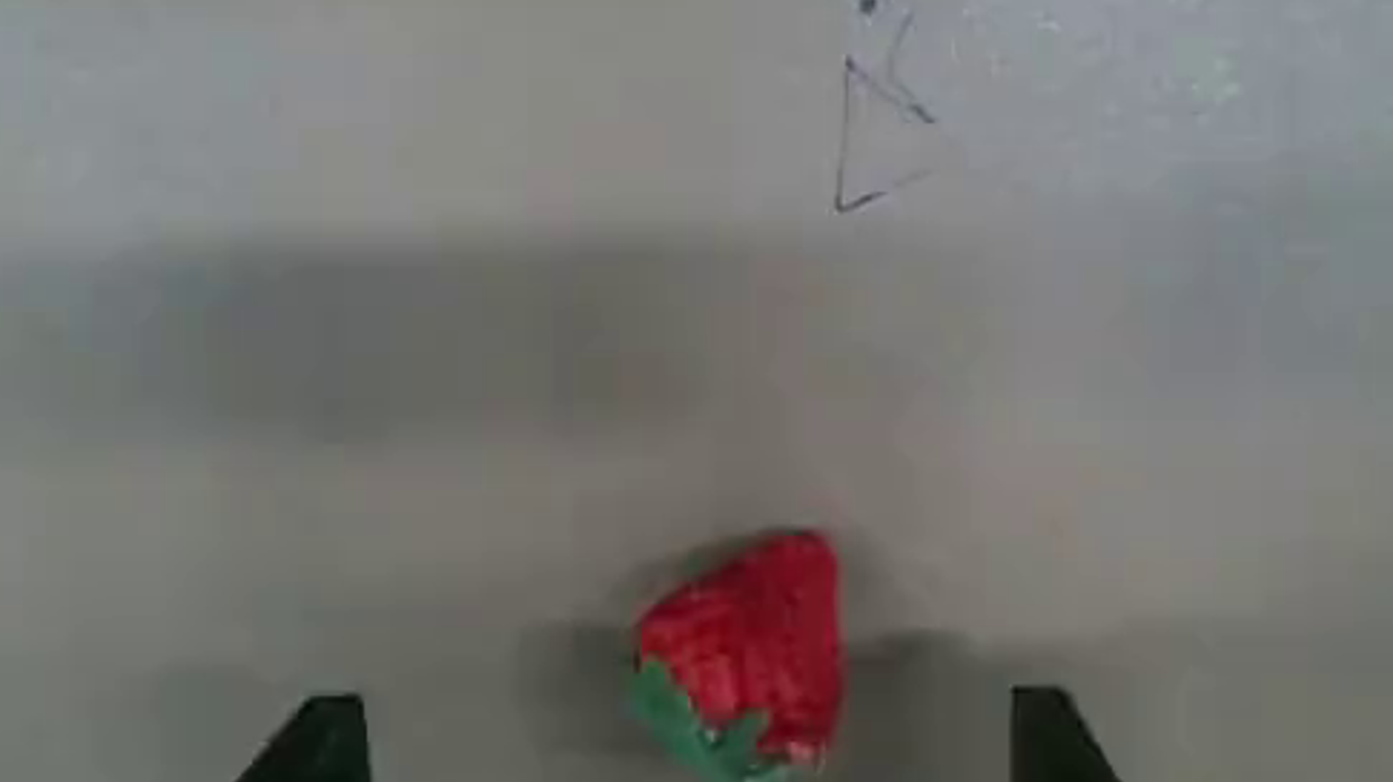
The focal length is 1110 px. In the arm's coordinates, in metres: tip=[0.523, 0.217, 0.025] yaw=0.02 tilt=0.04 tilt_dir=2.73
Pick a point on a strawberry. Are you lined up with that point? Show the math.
Strawberry: pixel (743, 665)
Spot straight below the gripper: (699, 699)
Offset right in the image ≈ 0.006 m
Offset up in the image ≈ 0.007 m
Image right, in the arm's axes = (cos(yaw), sin(yaw)) = (cos(0.02), sin(0.02)) = (1.000, 0.020)
Image up, in the arm's axes = (-sin(yaw), cos(yaw)) = (-0.020, 1.000)
Move = offset right · image right + offset up · image up = 0.006 · (1.000, 0.020) + 0.007 · (-0.020, 1.000) = (0.006, 0.007) m
Goal = tip + move = (0.523, 0.217) + (0.006, 0.007) = (0.529, 0.224) m
Length of the move = √(0.006² + 0.007²) = 0.009 m
Lined up (within 0.02 m)? 0.009 < 0.02, so yes
